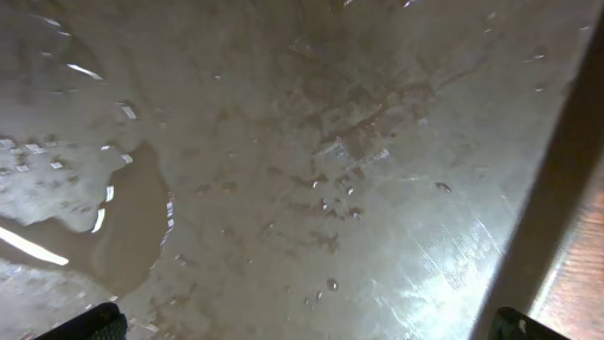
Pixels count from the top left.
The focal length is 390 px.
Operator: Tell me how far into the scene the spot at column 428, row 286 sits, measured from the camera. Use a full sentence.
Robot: The spot at column 428, row 286 lies at roughly 6.6 in from the camera.
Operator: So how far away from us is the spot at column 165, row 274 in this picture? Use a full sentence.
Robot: Seen from the camera, the spot at column 165, row 274 lies at a depth of 6.9 in.
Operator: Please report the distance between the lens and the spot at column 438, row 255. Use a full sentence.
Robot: The spot at column 438, row 255 lies at roughly 6.4 in from the camera.
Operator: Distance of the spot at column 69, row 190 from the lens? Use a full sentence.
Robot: The spot at column 69, row 190 sits 6.4 in from the camera.
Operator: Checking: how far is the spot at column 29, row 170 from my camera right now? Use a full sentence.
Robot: The camera's distance to the spot at column 29, row 170 comes out to 6.3 in.
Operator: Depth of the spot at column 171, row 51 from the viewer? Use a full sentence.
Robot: Looking through the camera, the spot at column 171, row 51 is about 5.5 in away.
